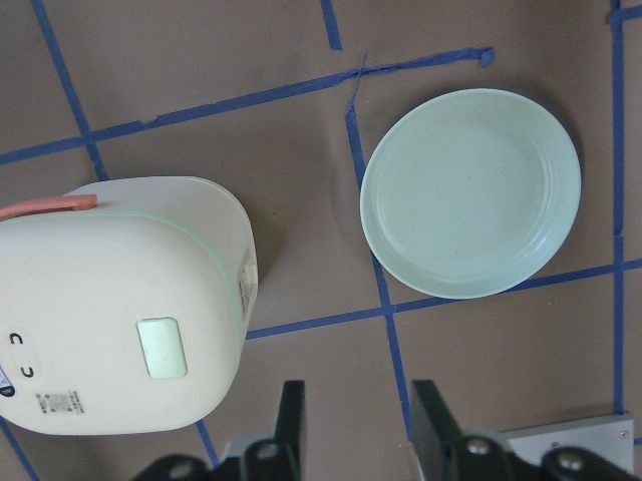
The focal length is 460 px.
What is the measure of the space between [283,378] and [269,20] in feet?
1.210

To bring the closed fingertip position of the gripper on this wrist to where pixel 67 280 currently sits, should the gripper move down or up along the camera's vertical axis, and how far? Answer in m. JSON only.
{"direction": "up", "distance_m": 0.034}

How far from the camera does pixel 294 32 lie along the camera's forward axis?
0.399 m

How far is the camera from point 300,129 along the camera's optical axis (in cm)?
42.8

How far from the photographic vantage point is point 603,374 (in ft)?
1.690

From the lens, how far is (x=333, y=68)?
409 millimetres

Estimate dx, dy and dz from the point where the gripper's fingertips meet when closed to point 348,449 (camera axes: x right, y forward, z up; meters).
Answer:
(0.015, 0.400, -0.197)

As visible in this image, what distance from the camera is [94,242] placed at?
10.96 inches

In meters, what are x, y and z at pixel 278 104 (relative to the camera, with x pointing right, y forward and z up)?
(-0.044, 0.421, 0.121)

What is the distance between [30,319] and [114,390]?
70 mm

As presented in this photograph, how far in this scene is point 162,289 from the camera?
11.16 inches

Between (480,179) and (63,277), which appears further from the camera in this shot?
(480,179)

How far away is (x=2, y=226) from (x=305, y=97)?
0.255m

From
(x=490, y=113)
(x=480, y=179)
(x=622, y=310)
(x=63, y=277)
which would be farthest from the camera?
(x=622, y=310)

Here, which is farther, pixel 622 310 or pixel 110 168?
pixel 622 310

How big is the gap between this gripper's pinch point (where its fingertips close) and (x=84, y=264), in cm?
20.0

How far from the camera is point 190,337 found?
29.6cm

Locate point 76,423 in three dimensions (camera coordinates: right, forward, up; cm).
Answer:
(-17.3, 32.0, -12.9)

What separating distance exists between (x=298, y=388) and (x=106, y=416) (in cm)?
23.0

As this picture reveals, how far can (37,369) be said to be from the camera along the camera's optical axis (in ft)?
0.991

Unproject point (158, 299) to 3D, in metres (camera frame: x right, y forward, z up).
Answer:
(-0.103, 0.284, -0.038)

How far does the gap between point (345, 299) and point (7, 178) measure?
1.164 ft

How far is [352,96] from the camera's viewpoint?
41.7cm

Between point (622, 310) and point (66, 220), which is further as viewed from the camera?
point (622, 310)

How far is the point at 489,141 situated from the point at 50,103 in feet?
1.318

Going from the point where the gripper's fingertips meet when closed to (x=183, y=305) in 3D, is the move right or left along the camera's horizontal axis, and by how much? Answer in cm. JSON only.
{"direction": "left", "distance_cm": 10.0}

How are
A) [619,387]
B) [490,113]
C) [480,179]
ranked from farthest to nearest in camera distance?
[619,387] > [480,179] > [490,113]
